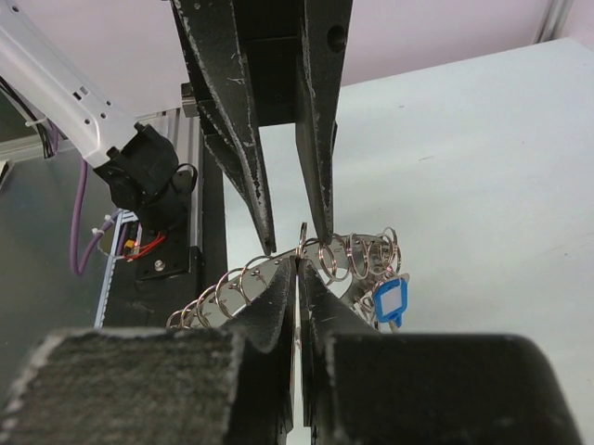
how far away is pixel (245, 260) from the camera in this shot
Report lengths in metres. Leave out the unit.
0.481
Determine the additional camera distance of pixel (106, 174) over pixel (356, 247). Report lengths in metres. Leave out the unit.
0.237
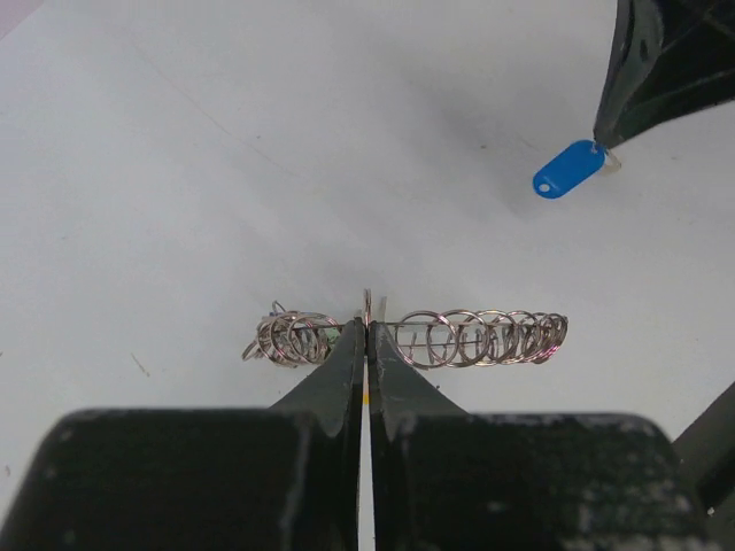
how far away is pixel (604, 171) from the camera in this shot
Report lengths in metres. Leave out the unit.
0.348
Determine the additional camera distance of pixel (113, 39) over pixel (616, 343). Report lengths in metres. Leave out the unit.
0.128
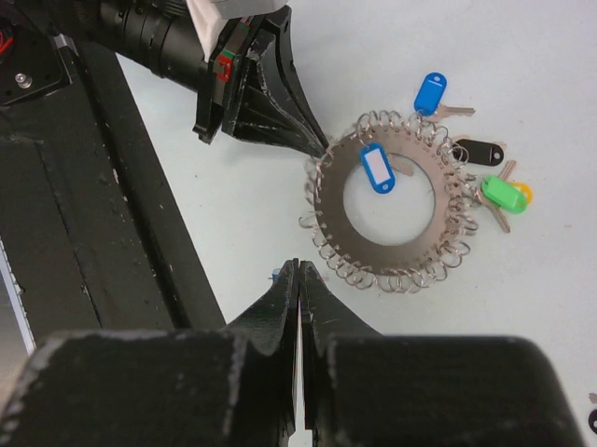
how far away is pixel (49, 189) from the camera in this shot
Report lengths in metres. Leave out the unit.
0.336
